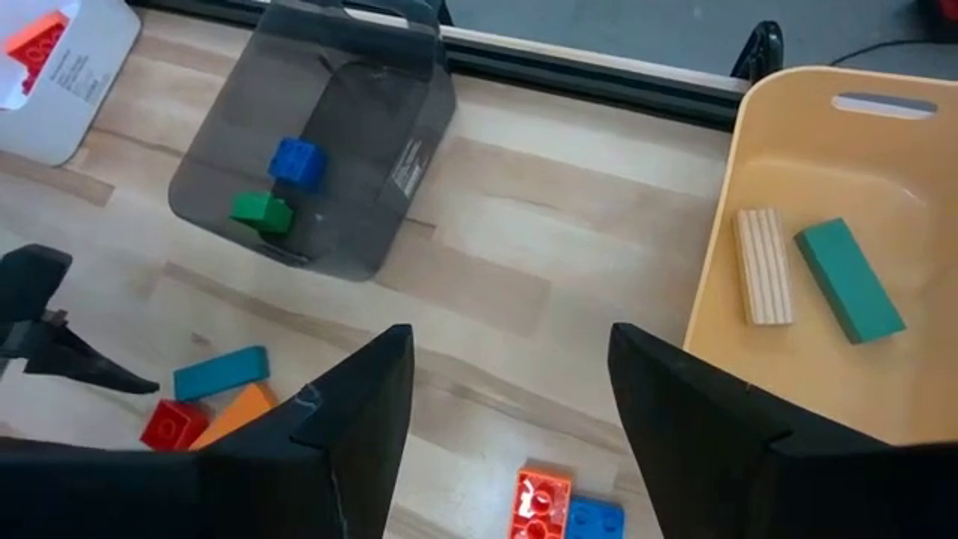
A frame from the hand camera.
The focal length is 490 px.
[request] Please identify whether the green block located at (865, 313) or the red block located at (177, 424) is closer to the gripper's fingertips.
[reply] the green block
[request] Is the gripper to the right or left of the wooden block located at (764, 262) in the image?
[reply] left
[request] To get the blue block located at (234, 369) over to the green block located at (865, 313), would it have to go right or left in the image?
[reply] right
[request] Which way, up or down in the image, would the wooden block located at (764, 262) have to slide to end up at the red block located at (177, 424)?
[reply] down
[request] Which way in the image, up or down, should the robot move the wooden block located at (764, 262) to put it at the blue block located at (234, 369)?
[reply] down
